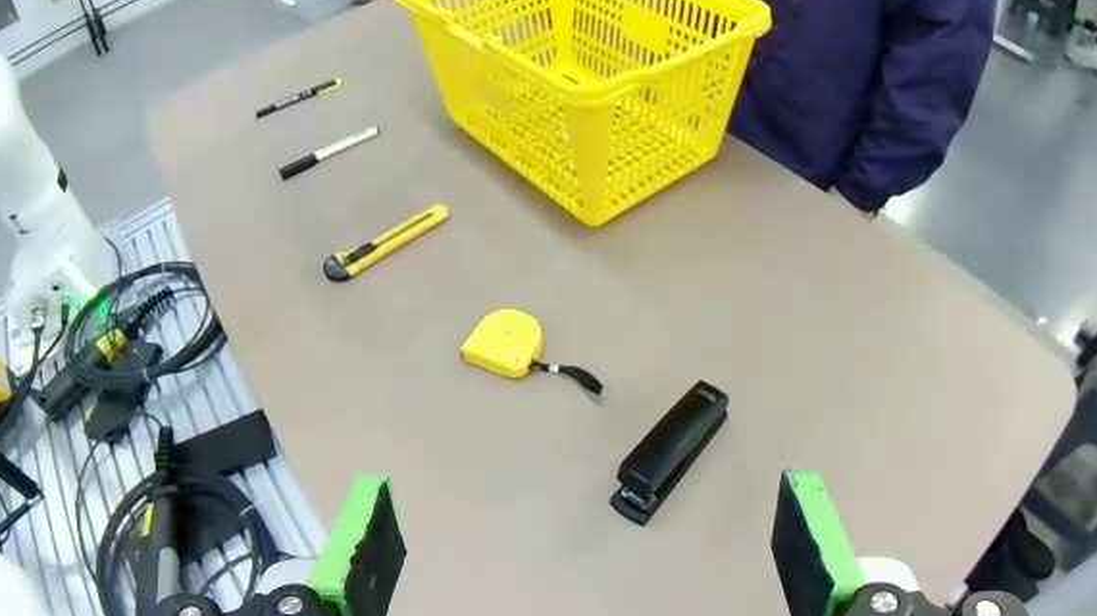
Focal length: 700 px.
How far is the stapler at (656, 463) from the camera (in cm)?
53.2
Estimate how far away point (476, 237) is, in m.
0.710
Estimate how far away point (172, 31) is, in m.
3.202
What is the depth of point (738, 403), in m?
0.561
